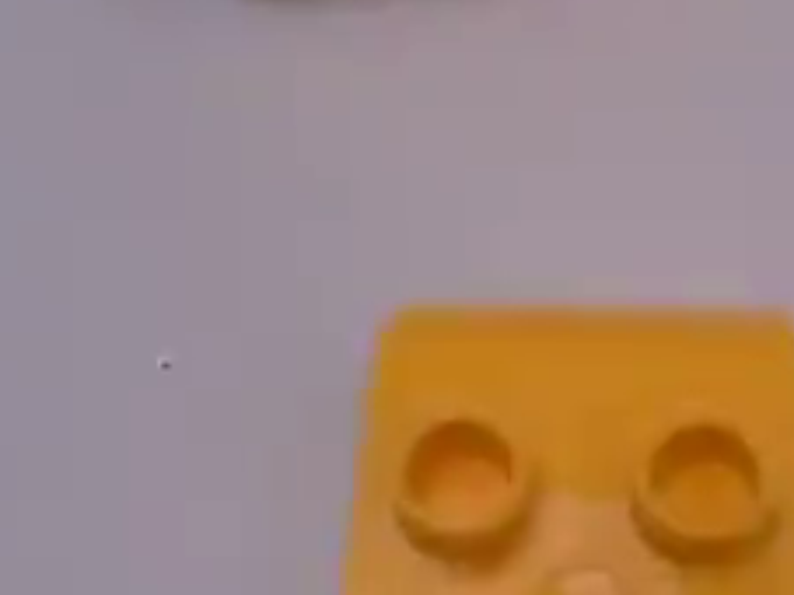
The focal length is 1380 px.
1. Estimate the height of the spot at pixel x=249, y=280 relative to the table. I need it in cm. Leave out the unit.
0.0
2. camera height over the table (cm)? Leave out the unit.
10.8
